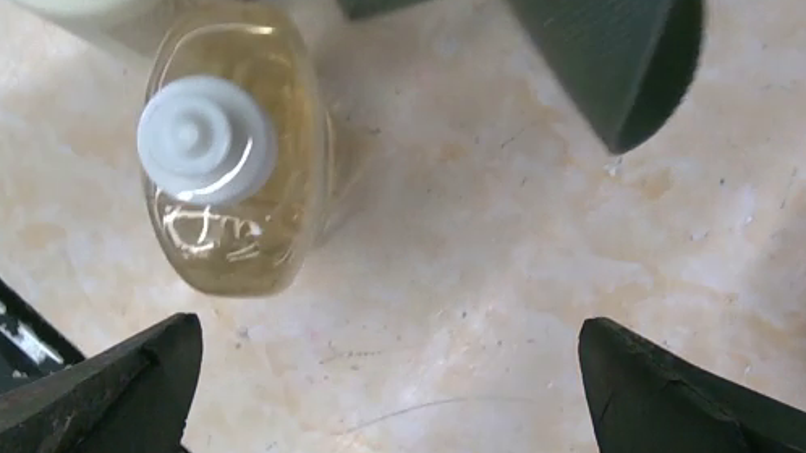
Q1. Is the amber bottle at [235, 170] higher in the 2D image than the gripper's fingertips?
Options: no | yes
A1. yes

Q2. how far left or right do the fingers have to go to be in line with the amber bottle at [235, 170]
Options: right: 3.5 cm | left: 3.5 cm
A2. left: 3.5 cm

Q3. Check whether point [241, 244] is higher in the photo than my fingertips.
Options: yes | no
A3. yes

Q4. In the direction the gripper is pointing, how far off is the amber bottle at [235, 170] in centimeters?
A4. 2.3 cm.

